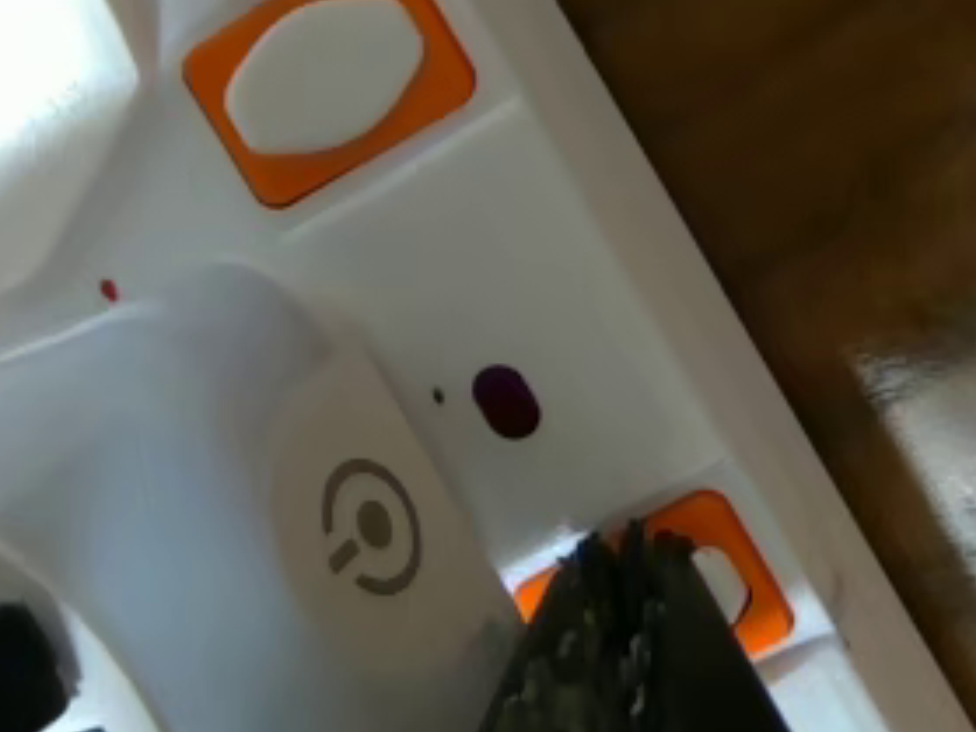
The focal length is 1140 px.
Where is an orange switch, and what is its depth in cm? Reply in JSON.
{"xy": [330, 71], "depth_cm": 9.5}
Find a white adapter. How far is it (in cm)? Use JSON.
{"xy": [159, 478], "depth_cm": 7.3}
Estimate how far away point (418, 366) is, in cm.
9.8
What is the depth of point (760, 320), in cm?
11.2
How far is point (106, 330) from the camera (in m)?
0.079
